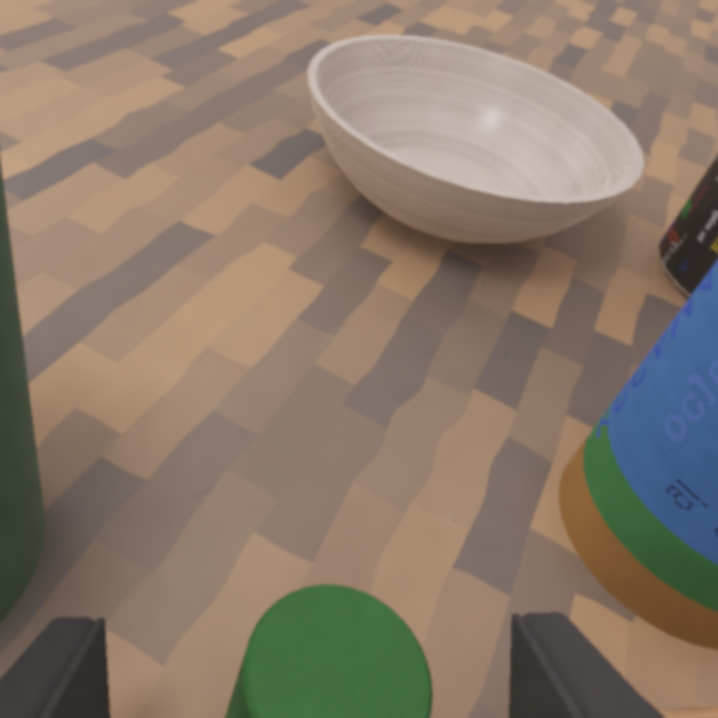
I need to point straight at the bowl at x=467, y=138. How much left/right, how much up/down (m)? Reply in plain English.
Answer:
0.075 metres right and 0.119 metres up in the gripper's own frame.
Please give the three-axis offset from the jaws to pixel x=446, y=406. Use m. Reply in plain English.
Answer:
0.043 metres right, 0.019 metres up and 0.108 metres forward.
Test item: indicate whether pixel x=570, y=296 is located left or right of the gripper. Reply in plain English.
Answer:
Pretty sure it's right.
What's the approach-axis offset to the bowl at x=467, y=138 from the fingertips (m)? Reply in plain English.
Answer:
0.235 metres forward.
